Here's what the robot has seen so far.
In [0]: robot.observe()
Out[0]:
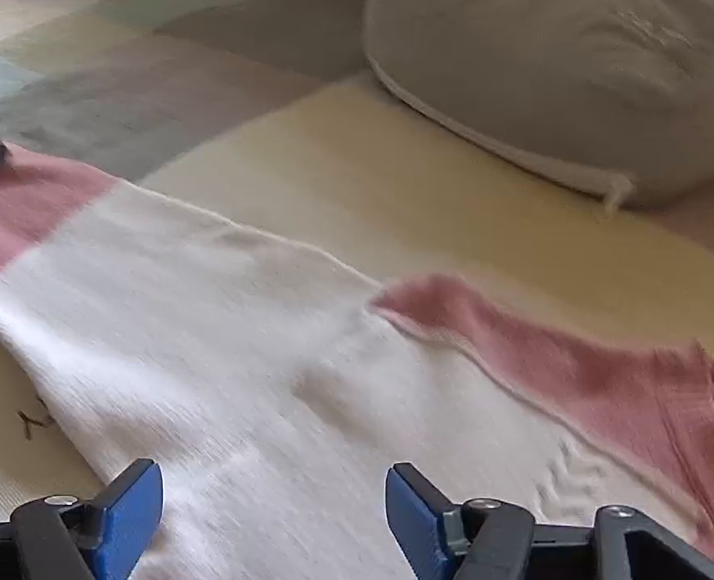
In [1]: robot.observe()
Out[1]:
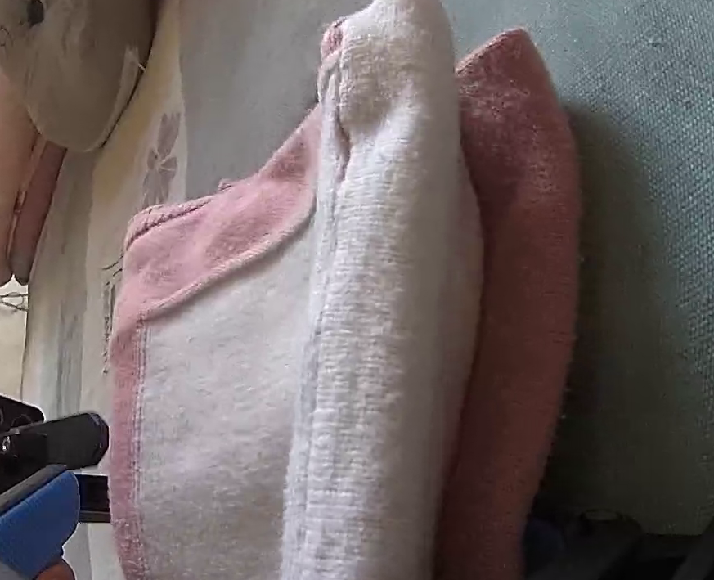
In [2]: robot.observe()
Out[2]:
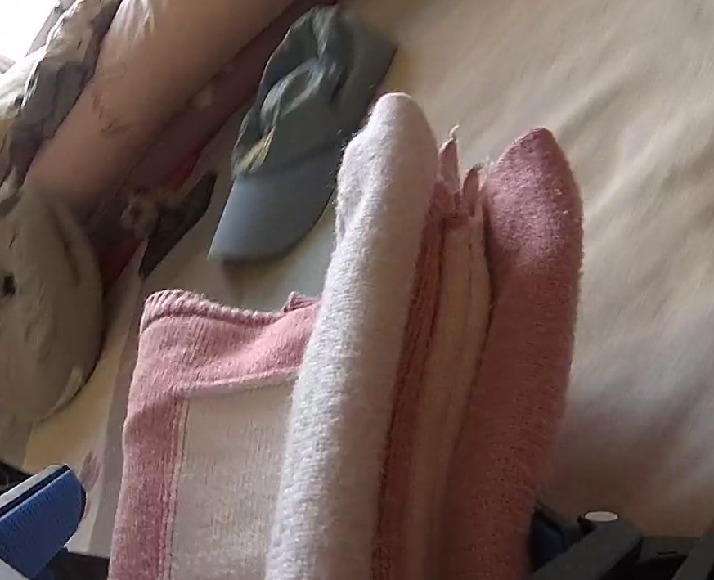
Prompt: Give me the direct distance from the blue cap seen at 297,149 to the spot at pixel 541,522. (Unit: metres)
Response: ~0.436 meters.

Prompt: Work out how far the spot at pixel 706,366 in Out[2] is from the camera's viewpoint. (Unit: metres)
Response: ~0.191 meters.

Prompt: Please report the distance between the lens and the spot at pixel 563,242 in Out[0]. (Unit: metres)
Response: ~0.332 meters.

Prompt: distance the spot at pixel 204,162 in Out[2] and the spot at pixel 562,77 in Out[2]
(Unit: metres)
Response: ~0.579 meters.

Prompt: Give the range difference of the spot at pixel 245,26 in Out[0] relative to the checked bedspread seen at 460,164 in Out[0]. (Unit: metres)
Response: ~0.185 meters.

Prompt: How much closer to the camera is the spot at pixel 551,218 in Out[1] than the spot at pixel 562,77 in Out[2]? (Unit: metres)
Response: 0.209 meters.

